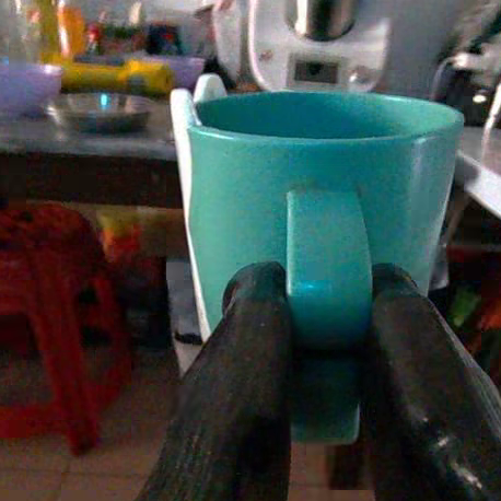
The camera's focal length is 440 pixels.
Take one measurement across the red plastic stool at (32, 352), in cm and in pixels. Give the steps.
Physical size ~ 48.3 cm
Edges: (11, 208), (44, 432)
Size in the image = sqrt((44 - 11)**2 + (432 - 208)**2) = 226 px
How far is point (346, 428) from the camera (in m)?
0.086
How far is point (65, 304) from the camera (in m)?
0.862
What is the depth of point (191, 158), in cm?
10.8
